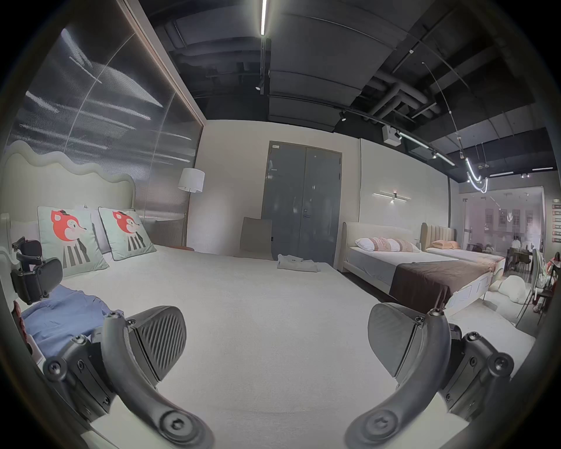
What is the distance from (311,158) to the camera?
297.7 centimetres

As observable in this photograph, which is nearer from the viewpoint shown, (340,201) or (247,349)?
(247,349)

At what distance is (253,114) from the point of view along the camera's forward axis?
2.833 meters

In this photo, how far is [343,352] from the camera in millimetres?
337

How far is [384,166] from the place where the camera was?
3093 millimetres

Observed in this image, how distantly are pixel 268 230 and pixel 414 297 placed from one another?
5.929ft

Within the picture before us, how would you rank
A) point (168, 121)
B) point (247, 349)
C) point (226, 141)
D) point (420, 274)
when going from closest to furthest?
point (247, 349)
point (420, 274)
point (168, 121)
point (226, 141)

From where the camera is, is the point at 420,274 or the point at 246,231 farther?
the point at 246,231

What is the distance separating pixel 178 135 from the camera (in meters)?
2.005

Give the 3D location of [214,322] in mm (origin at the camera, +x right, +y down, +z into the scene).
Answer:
(-202, 298, 432)

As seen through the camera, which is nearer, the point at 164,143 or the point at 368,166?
the point at 164,143

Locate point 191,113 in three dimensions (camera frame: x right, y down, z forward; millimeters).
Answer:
(-1546, -1955, 2197)

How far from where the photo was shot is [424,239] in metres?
3.059

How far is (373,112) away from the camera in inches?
105.83

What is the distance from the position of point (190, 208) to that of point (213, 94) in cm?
265.0

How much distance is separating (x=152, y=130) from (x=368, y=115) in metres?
3.271

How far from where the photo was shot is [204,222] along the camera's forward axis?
2.770 metres

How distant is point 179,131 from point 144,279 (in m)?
2.439

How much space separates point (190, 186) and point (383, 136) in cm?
416.5

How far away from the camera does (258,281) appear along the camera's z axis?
0.844 m

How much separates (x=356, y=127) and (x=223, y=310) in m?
4.034

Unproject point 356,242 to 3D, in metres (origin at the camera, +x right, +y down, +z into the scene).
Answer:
(1.355, 0.302, 2.743)

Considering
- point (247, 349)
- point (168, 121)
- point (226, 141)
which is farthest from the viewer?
point (226, 141)
